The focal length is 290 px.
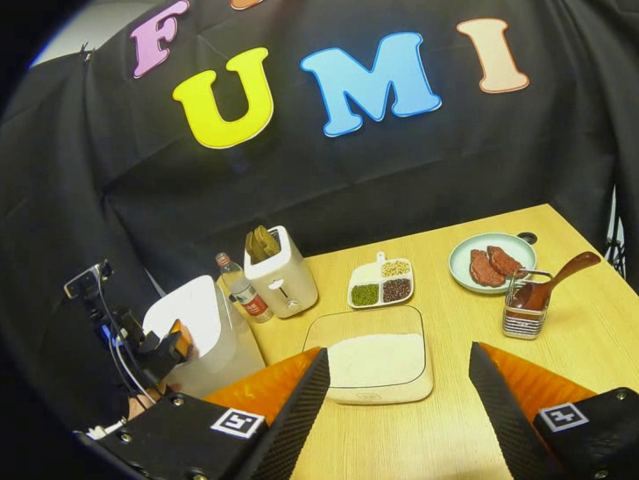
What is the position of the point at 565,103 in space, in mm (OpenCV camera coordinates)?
(716, -492, 514)

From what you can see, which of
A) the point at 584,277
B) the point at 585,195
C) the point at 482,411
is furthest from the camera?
the point at 585,195

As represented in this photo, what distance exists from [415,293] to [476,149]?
520 mm

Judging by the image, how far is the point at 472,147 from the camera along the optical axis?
0.70 meters

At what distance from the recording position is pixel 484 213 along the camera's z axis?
800mm

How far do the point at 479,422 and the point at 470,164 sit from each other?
764 millimetres

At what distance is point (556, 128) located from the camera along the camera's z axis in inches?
22.74

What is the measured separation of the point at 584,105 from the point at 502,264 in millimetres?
671

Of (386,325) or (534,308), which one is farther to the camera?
(386,325)

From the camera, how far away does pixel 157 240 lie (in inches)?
36.90

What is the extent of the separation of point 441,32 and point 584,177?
697mm

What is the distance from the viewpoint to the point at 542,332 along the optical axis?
1.168ft

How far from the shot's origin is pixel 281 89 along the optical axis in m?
0.69

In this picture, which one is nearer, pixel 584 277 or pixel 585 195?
pixel 584 277

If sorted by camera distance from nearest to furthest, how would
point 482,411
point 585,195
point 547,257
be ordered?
point 482,411, point 547,257, point 585,195

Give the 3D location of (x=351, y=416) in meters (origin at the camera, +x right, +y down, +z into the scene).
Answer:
(0.029, 0.341, 0.394)

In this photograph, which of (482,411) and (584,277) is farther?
(584,277)

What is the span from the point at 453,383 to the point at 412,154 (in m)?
0.68

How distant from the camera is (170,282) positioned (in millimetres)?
1024

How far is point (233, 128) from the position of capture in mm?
743

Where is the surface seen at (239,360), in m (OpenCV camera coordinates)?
(-0.155, 0.236, 0.447)

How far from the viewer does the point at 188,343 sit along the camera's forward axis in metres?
0.42

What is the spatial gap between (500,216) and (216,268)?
3.263ft
